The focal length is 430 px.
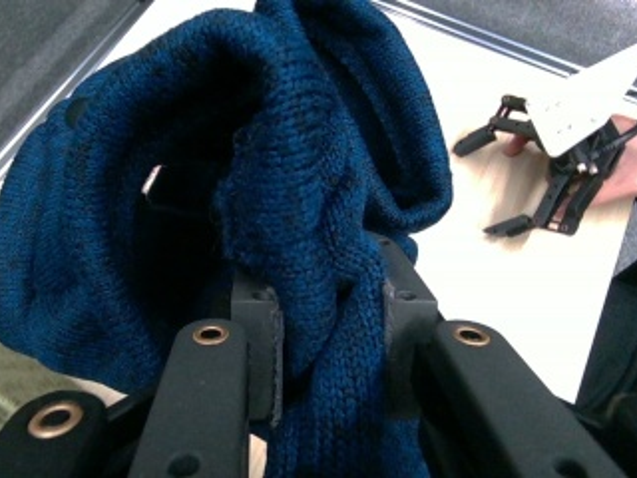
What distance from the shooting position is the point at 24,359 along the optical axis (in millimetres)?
341

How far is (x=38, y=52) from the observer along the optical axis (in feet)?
4.474

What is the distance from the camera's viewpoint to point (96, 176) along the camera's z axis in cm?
8.2

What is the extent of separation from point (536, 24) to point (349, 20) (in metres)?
1.631

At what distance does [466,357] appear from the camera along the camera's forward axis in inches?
2.72

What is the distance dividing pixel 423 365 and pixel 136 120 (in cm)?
7.1

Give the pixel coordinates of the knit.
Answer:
[184,188]

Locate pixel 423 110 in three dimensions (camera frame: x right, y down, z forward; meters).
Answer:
(0.027, -0.034, 0.116)

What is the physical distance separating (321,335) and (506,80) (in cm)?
52.1

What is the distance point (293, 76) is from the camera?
0.074m

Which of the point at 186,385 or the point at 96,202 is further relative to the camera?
the point at 96,202

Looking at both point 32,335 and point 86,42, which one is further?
point 86,42

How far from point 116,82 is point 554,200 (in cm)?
40.2

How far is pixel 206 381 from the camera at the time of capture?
6.1 centimetres

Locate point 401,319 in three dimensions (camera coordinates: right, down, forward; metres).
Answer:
(0.015, 0.015, 0.080)

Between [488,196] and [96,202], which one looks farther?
[488,196]

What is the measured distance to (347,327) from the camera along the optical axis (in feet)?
0.276

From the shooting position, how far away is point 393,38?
0.356 ft
